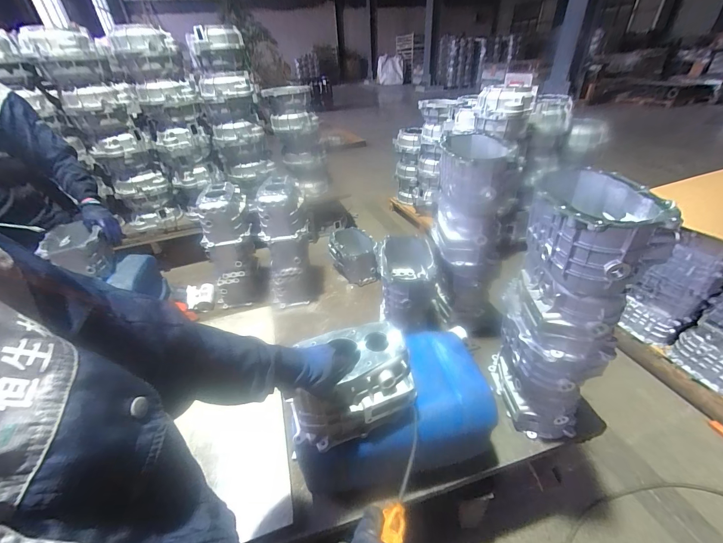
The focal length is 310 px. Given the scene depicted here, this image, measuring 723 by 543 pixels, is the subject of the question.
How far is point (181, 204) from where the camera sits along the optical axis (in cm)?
233.2

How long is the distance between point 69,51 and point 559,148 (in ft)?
9.25

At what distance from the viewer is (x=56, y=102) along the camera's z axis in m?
1.80

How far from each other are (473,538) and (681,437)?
105.4cm

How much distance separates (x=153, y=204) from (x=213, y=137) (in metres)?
0.65

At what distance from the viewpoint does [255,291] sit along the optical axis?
1378mm

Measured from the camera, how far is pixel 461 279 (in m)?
1.01

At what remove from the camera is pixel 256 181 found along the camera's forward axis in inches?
94.86

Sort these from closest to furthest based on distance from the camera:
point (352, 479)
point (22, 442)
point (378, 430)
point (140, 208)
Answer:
point (22, 442) → point (378, 430) → point (352, 479) → point (140, 208)

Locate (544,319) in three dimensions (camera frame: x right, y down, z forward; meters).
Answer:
(0.386, 0.102, 0.657)

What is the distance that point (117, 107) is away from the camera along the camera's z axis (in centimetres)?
184.7

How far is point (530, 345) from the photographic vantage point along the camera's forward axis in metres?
0.71

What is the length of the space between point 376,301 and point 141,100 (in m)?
1.93

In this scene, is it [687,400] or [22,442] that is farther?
[687,400]

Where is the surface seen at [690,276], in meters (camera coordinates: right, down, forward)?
(1.389, 0.023, 1.312)

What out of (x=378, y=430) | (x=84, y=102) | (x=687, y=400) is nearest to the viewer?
(x=378, y=430)

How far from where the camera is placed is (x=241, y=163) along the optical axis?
7.168 ft

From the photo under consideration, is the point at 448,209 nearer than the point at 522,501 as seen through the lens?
Yes

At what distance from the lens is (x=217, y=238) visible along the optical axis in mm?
1164

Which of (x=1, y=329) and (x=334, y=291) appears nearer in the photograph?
(x=1, y=329)

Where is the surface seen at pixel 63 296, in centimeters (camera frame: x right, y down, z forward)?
(-20.9, 1.7, 21.9)

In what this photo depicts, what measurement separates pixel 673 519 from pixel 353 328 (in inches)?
52.54

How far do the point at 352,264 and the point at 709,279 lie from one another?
147.0 cm
